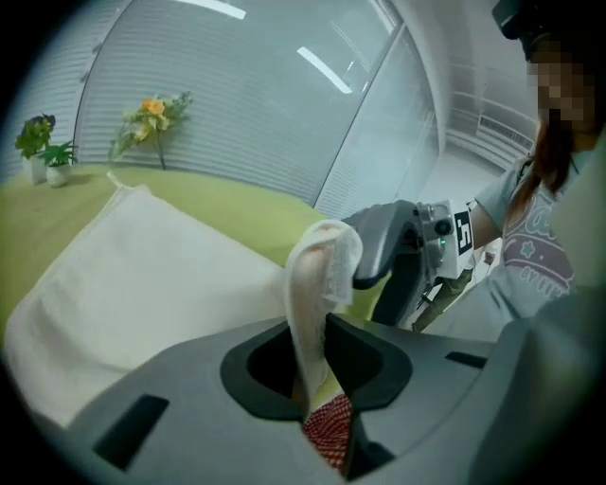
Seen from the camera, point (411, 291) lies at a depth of 12.1 centimeters.
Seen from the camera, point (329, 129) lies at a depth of 56.8 centimeters.
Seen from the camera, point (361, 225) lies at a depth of 12.6 centimeters.
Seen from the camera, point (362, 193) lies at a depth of 100.2 centimeters.
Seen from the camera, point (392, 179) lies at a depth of 115.4 centimeters.
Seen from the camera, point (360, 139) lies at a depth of 69.1 centimeters.
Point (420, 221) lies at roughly 13.2 centimeters from the camera.
